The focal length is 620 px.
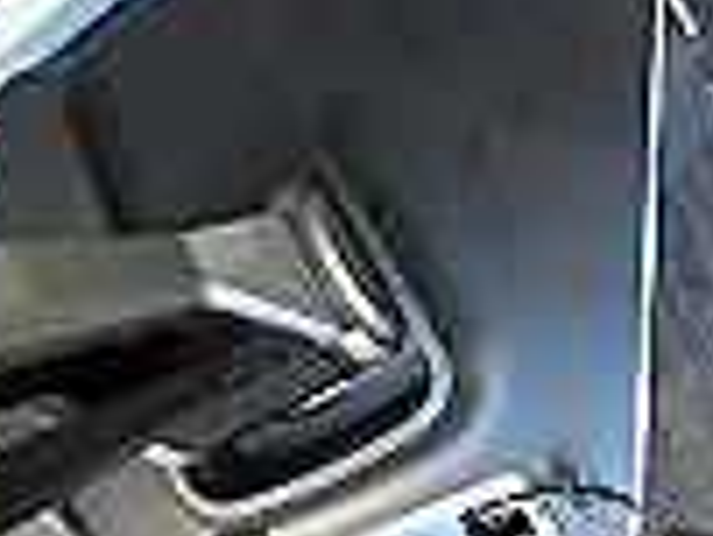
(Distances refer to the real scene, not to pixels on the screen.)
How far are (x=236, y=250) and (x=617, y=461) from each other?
0.264m

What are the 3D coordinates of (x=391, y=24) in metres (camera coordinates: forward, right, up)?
(0.428, 0.025, 0.170)

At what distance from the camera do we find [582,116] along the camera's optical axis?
1.262 ft

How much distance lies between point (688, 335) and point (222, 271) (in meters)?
0.557

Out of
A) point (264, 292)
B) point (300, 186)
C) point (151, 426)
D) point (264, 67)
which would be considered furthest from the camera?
point (264, 67)

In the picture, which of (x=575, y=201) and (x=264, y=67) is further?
(x=264, y=67)

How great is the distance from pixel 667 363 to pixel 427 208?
397mm

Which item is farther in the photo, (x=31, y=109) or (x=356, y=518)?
(x=31, y=109)

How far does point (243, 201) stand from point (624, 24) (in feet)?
0.968

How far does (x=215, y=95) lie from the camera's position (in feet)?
1.679

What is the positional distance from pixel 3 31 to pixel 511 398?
2.512 feet

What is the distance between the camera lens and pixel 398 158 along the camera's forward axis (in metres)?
0.423

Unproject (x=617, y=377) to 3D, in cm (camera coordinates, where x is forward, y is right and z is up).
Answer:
(37.6, 16.0, -6.7)

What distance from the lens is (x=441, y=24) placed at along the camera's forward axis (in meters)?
0.416

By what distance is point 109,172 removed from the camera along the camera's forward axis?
1.749 ft

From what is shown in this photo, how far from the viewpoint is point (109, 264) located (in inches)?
8.69

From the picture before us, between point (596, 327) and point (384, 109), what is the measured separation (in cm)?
20.1

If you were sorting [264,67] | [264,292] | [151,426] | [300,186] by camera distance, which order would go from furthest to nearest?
[264,67], [300,186], [264,292], [151,426]

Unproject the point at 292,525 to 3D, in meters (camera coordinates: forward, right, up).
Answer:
(0.439, -0.045, -0.183)

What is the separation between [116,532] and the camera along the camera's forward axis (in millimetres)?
491

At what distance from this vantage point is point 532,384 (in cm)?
39.1

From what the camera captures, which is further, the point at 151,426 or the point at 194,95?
the point at 194,95

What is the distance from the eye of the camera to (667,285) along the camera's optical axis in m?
0.648
